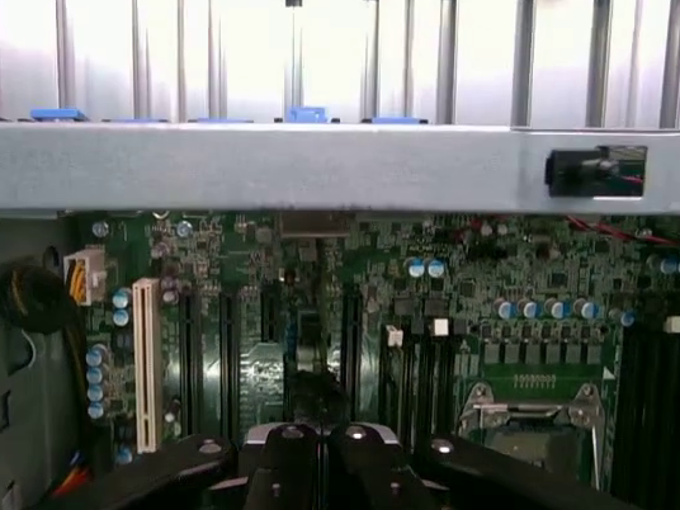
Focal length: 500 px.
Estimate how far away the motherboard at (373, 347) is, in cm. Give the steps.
Real span ≈ 27.1 cm
Endpoints: (89, 341), (620, 353)
Span in pixels = √((620 - 89)² + (353 - 341)²) = 531 px
Depth = focal length · real span / span in pixels = 500 · 27.1 / 531 = 25.5 cm
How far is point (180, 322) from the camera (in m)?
0.250
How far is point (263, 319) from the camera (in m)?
0.251
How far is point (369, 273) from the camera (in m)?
0.249
